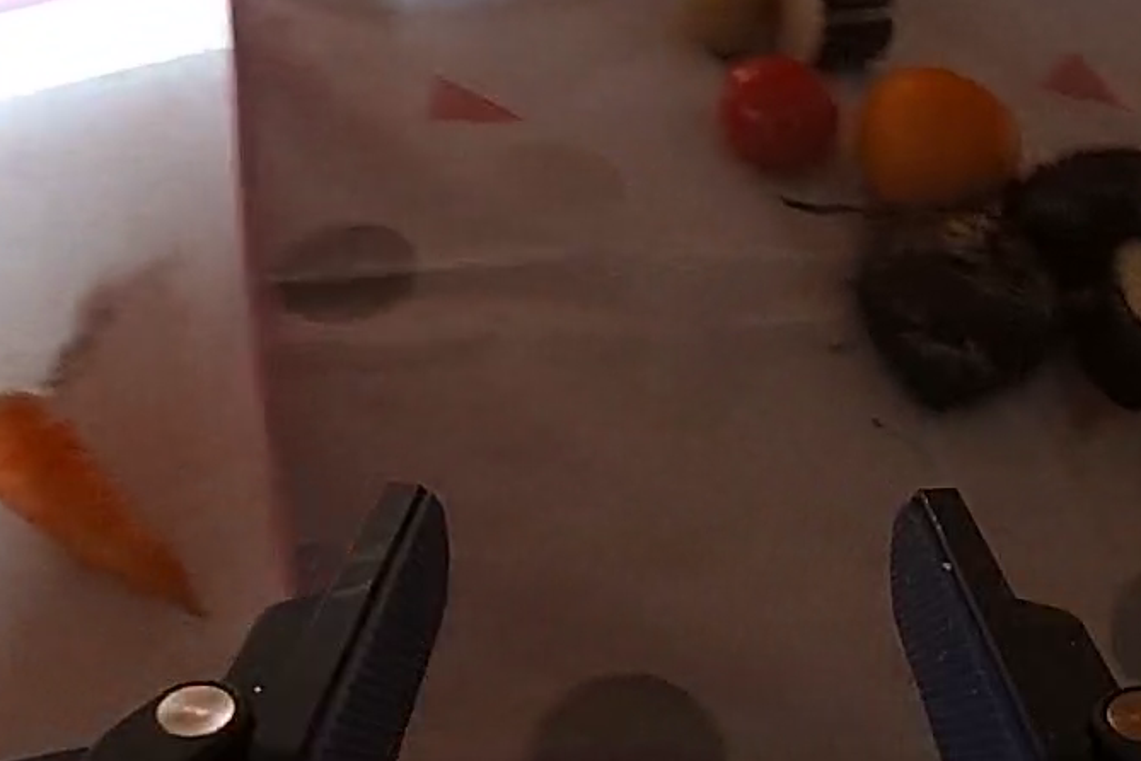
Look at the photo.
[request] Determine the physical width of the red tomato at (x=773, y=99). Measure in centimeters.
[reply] about 2.9 cm
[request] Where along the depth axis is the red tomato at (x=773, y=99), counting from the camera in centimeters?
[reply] about 25.3 cm
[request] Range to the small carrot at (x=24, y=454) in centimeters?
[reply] about 15.4 cm
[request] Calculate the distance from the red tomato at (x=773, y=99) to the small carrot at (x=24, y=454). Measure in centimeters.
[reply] about 18.3 cm
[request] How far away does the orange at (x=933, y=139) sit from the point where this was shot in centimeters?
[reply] about 23.6 cm
